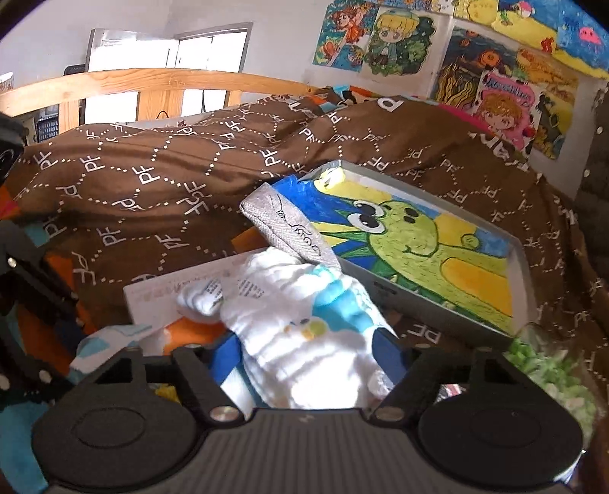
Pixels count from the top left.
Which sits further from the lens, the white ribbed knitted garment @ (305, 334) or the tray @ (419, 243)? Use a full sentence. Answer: Between the white ribbed knitted garment @ (305, 334) and the tray @ (419, 243), the one that lies farther from the camera is the tray.
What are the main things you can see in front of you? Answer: Gripper, white cloth item, framed cartoon picture, brown patterned blanket, wall drawings
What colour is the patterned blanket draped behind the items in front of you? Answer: Brown
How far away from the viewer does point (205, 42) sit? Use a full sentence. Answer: The camera sees point (205, 42) at a depth of 141.8 cm.
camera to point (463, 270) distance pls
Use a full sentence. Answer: By my estimate, point (463, 270) is 35.0 cm from the camera.
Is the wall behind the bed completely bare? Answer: No, there are colourful pictures on the wall.
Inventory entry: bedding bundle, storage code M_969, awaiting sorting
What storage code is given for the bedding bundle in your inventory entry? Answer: The storage code for the bedding bundle is M_969.
